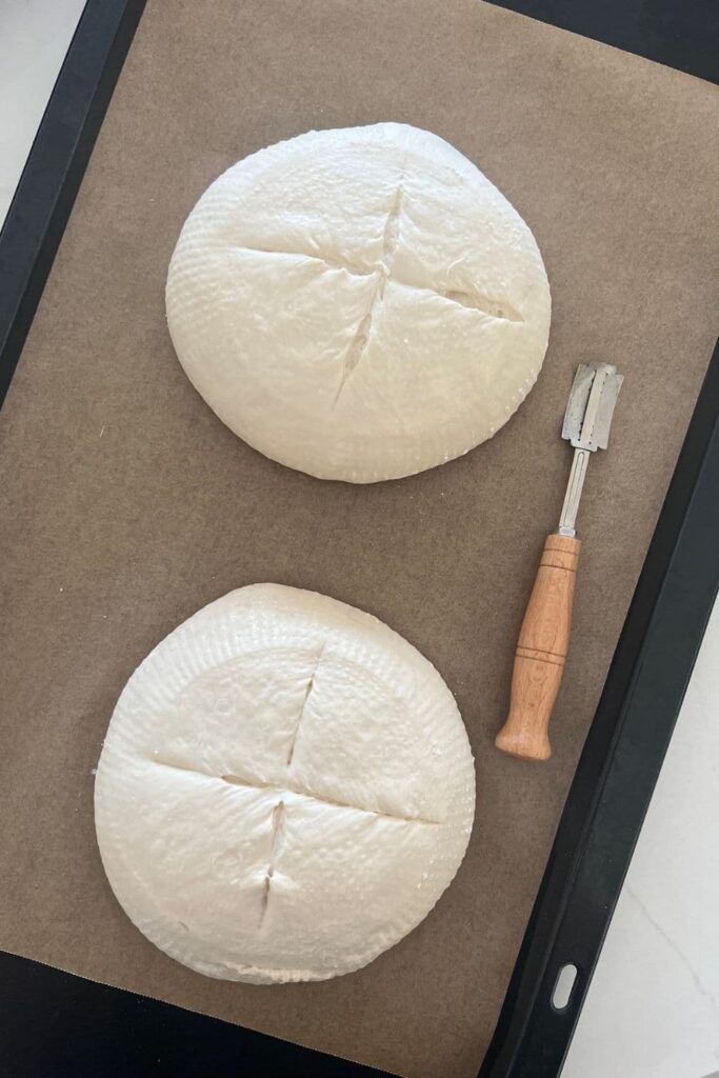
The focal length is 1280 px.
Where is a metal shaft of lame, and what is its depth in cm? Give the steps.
Location: (574, 493)
Endpoints: (565, 535), (582, 450)
Span in pixels = sqrt((582 - 565)^2 + (535 - 450)^2) = 87 px
Physical span: about 4.2 cm
Distance from the camera = focal length * physical span / span in pixels = 1280 * 4.2 / 87 = 61.8 cm
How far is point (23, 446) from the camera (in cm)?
62.0
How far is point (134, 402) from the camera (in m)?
0.63
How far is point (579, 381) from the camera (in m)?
0.63
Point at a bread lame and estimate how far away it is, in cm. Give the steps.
Location: (556, 577)
Endpoints: (521, 758), (601, 363)
Span in pixels = sqrt((601 - 521)^2 + (758 - 363)^2) = 403 px
Physical span: about 19.2 cm
Distance from the camera = focal length * physical span / span in pixels = 1280 * 19.2 / 403 = 61.0 cm
